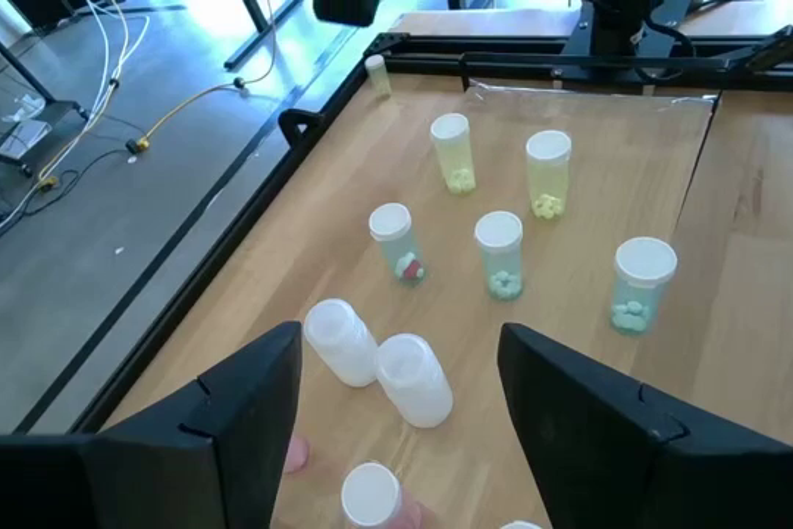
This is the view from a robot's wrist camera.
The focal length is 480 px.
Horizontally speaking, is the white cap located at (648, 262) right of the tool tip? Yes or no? yes
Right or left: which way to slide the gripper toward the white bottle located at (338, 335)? left
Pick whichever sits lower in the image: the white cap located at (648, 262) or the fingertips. the fingertips
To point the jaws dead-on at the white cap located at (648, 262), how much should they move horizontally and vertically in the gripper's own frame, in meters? right: 0.132 m / down: 0.021 m
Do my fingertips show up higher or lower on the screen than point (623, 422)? higher
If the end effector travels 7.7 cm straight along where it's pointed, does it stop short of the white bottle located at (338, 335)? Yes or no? yes
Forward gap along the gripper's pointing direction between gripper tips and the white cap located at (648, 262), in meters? 0.123 m
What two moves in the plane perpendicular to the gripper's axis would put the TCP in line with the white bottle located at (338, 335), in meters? left: 0.021 m / down: 0.071 m
